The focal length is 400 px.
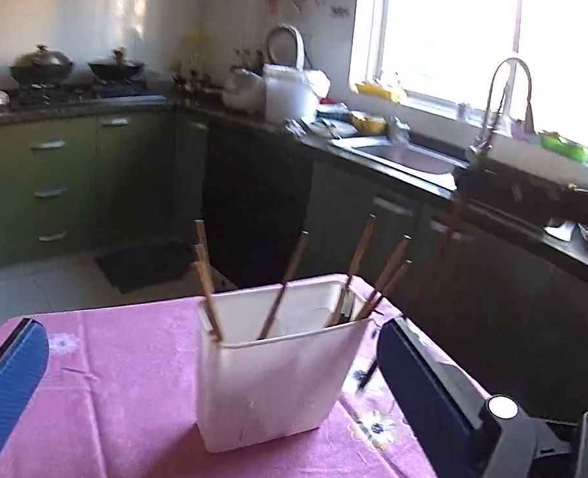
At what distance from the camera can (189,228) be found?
6.422 feet

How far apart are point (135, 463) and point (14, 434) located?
130mm

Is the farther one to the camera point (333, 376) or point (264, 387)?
point (333, 376)

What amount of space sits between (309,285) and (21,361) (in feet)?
0.970

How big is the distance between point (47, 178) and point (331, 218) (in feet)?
3.992

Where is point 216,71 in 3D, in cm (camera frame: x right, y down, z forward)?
(-43.5, -99.7, 220.5)

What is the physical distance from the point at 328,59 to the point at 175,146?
2.857ft

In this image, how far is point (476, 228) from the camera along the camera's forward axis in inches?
36.69

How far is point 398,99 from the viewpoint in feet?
5.137

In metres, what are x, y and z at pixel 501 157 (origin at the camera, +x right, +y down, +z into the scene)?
(0.801, -0.285, 1.359)

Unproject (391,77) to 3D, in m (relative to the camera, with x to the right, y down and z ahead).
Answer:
(0.470, -0.713, 1.688)

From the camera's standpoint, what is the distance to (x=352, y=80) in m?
1.749

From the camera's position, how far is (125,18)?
1.897 m

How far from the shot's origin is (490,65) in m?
1.392

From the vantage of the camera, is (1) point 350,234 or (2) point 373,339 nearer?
(2) point 373,339

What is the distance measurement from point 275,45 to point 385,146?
775 mm

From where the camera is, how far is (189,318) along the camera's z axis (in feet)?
1.749

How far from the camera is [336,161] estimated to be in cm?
120.6

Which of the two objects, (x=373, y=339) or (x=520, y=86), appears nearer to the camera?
(x=373, y=339)

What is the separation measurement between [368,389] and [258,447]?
0.535 feet

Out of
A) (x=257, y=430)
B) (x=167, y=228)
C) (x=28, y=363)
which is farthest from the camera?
(x=167, y=228)

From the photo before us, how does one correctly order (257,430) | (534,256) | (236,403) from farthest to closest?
(534,256)
(257,430)
(236,403)

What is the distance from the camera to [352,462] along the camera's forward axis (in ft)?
1.211
